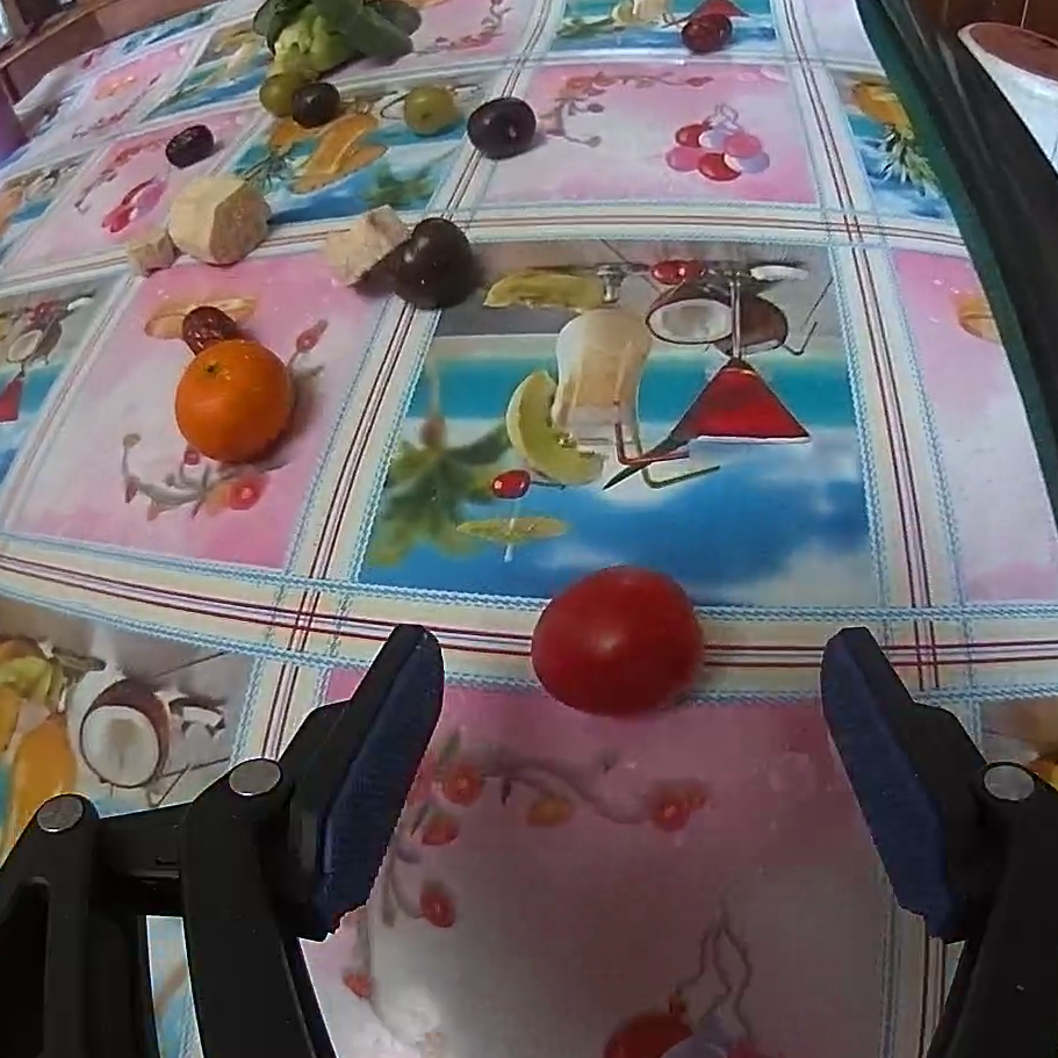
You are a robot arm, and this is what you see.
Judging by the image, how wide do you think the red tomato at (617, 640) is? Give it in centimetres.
3
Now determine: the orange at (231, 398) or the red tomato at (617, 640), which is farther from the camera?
orange
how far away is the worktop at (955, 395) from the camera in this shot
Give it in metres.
0.18
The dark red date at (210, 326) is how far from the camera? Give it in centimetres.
20
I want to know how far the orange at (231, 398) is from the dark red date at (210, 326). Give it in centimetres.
5
